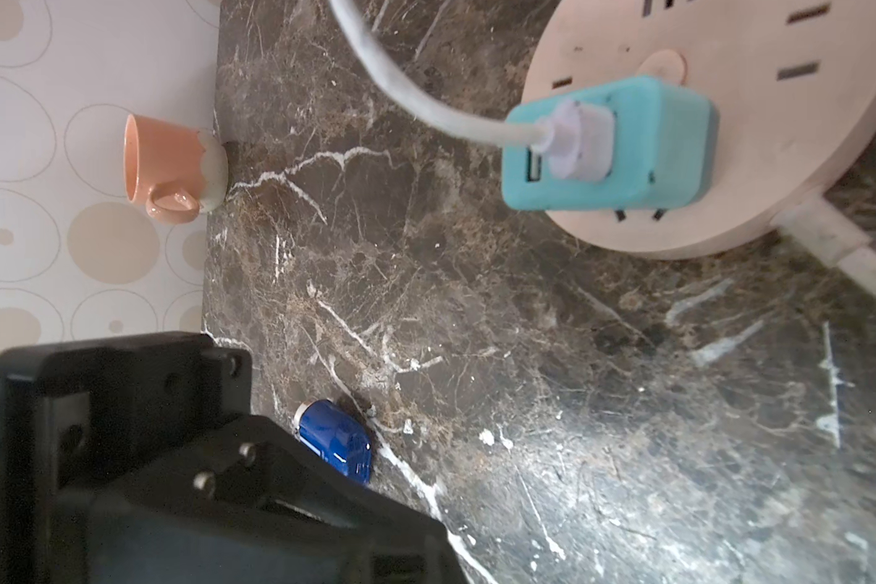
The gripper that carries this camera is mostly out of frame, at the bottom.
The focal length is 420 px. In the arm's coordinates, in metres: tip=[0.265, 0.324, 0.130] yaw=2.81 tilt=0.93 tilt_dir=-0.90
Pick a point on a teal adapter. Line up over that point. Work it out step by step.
Teal adapter: pixel (666, 120)
Spot straight below the gripper: (417, 559)
Offset right in the picture ≈ 0.041 m
Offset up in the picture ≈ 0.093 m
Picture right, in the arm's axes = (cos(yaw), sin(yaw)) = (cos(2.81), sin(2.81)) = (-0.946, 0.326)
Picture up, in the arm's axes = (-sin(yaw), cos(yaw)) = (-0.326, -0.946)
Move = offset right × picture right + offset up × picture up = 0.041 × (-0.946, 0.326) + 0.093 × (-0.326, -0.946) = (-0.069, -0.075) m
Goal = tip + move = (0.265, 0.324) + (-0.069, -0.075) = (0.196, 0.249) m
Distance to move = √((-0.069)² + (-0.075)²) = 0.102 m
Lined up before moving (within 0.02 m)? 0.102 ≥ 0.02, so no
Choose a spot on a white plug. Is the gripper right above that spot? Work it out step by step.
White plug: pixel (576, 148)
Spot straight below the gripper: (417, 559)
Offset right in the picture ≈ 0.031 m
Offset up in the picture ≈ 0.085 m
Picture right, in the arm's axes = (cos(yaw), sin(yaw)) = (cos(2.81), sin(2.81)) = (-0.946, 0.326)
Picture up, in the arm's axes = (-sin(yaw), cos(yaw)) = (-0.326, -0.946)
Move = offset right × picture right + offset up × picture up = 0.031 × (-0.946, 0.326) + 0.085 × (-0.326, -0.946) = (-0.057, -0.070) m
Goal = tip + move = (0.265, 0.324) + (-0.057, -0.070) = (0.208, 0.254) m
Distance to move = √((-0.057)² + (-0.070)²) = 0.090 m
Lined up (within 0.02 m)? 0.090 ≥ 0.02, so no
